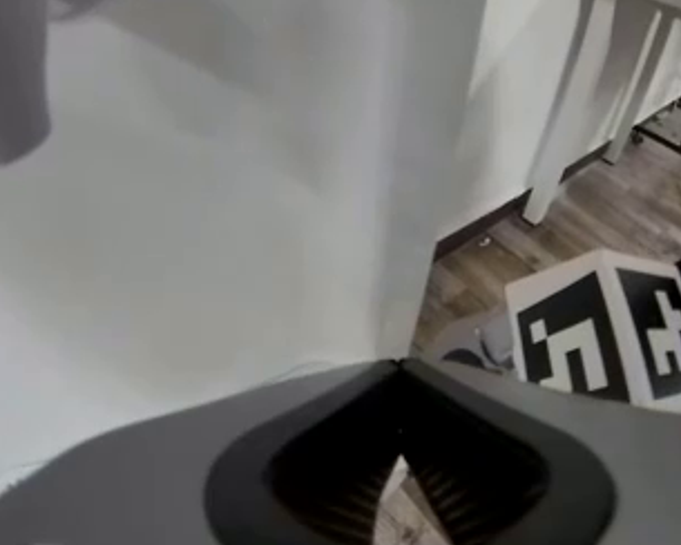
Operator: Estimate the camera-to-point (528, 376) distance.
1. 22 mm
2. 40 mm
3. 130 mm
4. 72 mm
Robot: 3.
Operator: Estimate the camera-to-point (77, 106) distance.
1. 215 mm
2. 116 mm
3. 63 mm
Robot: 3.
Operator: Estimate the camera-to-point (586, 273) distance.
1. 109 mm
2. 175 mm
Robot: 1.
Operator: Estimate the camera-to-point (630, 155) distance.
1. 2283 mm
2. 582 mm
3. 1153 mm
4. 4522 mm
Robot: 3.
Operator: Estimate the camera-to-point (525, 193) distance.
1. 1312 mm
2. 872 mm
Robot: 2.
